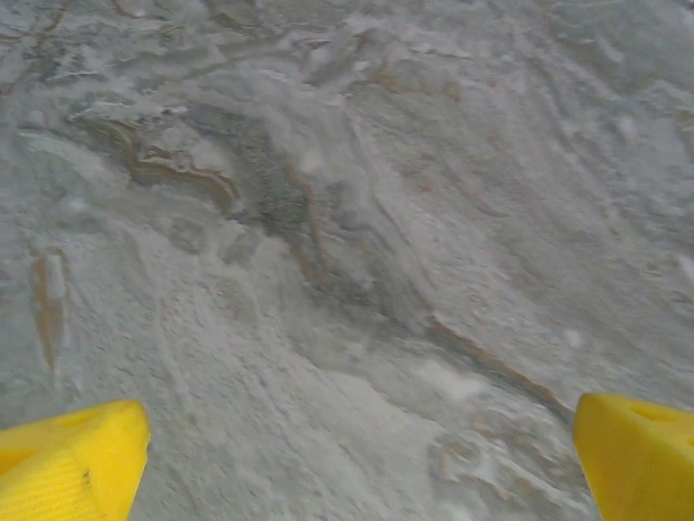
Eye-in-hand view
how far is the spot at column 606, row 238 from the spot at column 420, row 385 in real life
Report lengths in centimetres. 16
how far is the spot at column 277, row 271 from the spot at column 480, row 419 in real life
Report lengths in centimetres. 13
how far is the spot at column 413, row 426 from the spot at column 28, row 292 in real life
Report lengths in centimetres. 18
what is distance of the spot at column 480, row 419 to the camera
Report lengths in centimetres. 21
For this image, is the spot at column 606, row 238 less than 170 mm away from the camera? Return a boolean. False
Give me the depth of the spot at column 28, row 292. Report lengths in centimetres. 18
